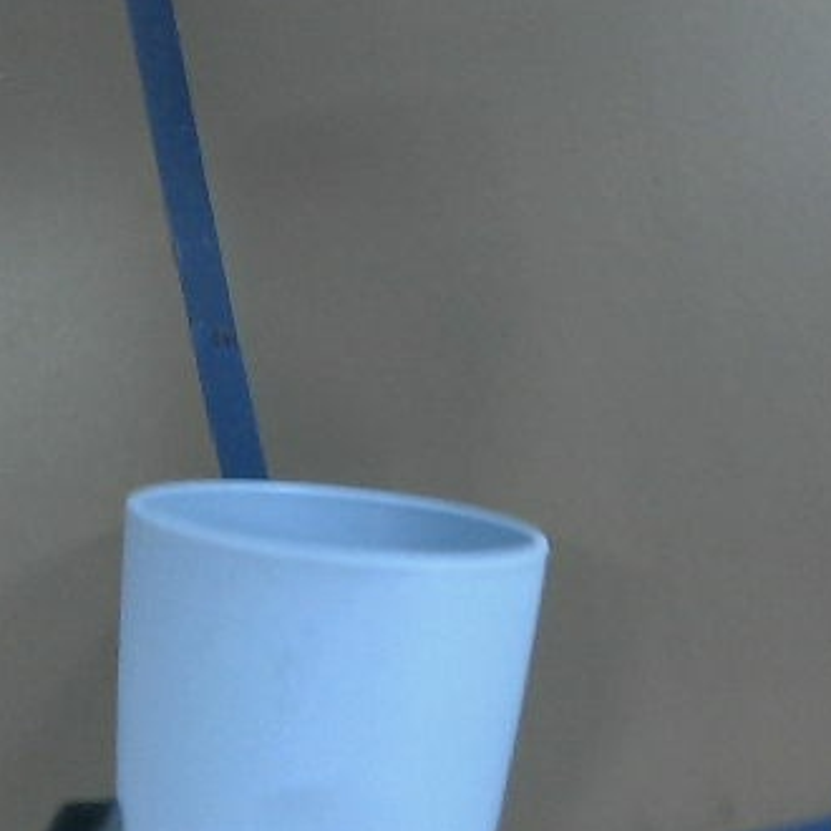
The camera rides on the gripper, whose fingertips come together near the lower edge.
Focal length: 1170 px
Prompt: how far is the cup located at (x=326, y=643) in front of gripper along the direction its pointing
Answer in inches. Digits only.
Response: 1.0

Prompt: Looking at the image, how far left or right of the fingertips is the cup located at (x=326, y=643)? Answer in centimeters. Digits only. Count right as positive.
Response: -2.1

